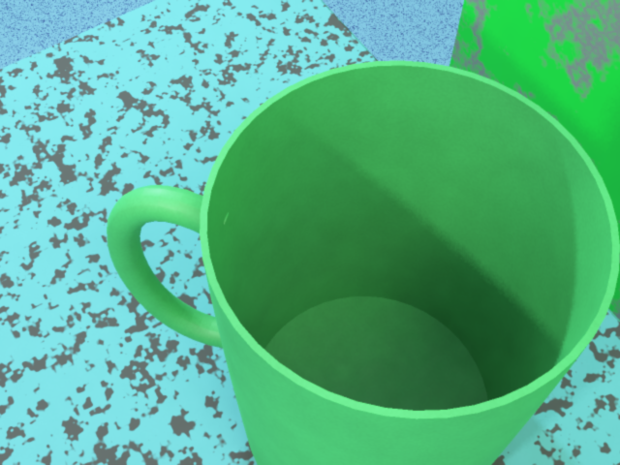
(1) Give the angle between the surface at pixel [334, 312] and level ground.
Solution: about 0 degrees
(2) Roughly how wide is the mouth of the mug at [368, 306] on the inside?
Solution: about 0.09 metres
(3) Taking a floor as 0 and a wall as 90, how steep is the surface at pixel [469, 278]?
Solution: about 88 degrees
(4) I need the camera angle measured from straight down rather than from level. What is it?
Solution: about 31 degrees
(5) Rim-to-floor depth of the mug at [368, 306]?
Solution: about 0.13 metres
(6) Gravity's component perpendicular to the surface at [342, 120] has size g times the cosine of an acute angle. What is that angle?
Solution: about 89 degrees
